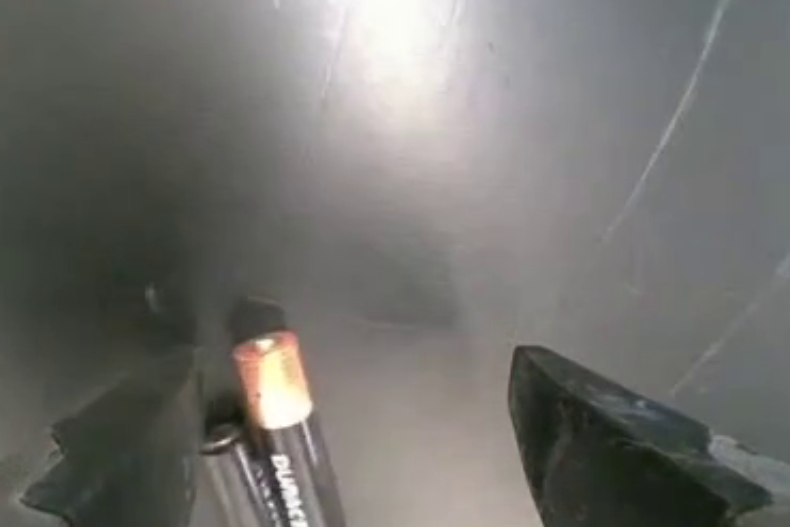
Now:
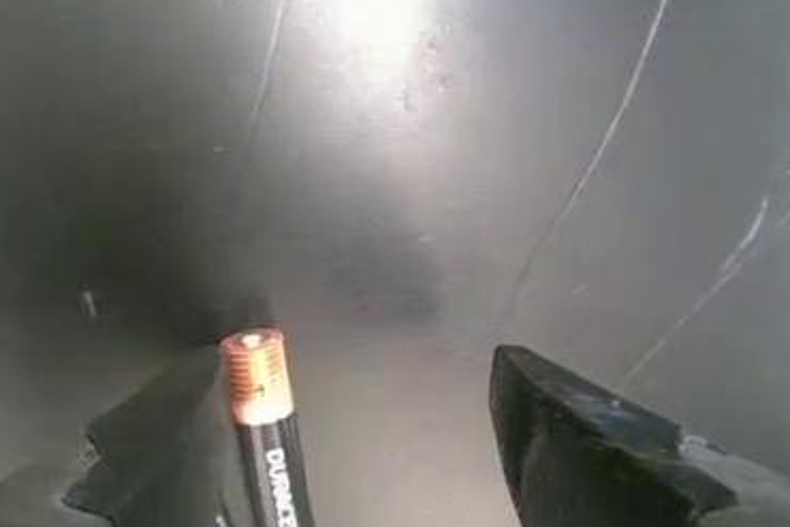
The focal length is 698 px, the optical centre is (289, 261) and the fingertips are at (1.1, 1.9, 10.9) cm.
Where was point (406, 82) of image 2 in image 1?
[468, 83]
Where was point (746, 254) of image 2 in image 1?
out of view
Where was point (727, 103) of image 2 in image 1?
[784, 106]
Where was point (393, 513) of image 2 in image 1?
[427, 514]
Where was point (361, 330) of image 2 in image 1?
[396, 332]
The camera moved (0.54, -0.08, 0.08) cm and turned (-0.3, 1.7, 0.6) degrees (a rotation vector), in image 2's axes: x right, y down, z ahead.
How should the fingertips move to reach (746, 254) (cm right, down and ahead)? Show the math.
Match in image 1: out of view, so can't triangulate
Depth ≈ 13.4 cm
Right of the camera = (x − centre x) × depth / focal length = (746 − 289) × 13.4 / 698 = 8.8 cm
Down from the camera = (y − centre y) × depth / focal length = (254 − 261) × 13.4 / 698 = -0.1 cm
Offset = (right, down, depth) − fingertips = (8.8, -0.1, 13.4) − (1.1, 1.9, 10.9) = (7.7, -2.0, 2.5) cm
If I closed now, would that point be between the fingertips? no
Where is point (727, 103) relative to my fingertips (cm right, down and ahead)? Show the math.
Match in image 1: (784, 106)
Lens distortion: small, but there's too little parallax to triangulate reliably
Depth ≈ 12.5 cm
Right of the camera = (x − centre x) × depth / focal length = (727 − 289) × 12.5 / 698 = 7.8 cm
Down from the camera = (y − centre y) × depth / focal length = (103 − 261) × 12.5 / 698 = -2.8 cm
Offset = (right, down, depth) − fingertips = (7.8, -2.8, 12.5) − (1.1, 1.9, 10.9) = (6.7, -4.7, 1.6) cm
If I closed now, would that point be between the fingertips? no
